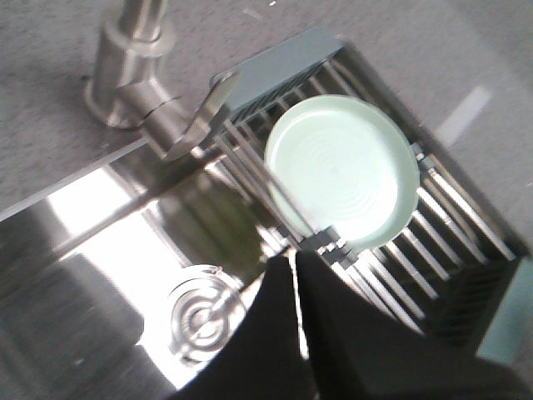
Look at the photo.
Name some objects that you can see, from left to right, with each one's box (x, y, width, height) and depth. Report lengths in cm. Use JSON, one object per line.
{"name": "metal faucet", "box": [85, 0, 152, 160], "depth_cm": 27.3}
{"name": "metal dish rack", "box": [213, 38, 308, 310], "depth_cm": 47.7}
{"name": "light green plate", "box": [265, 95, 155, 156], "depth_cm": 47.2}

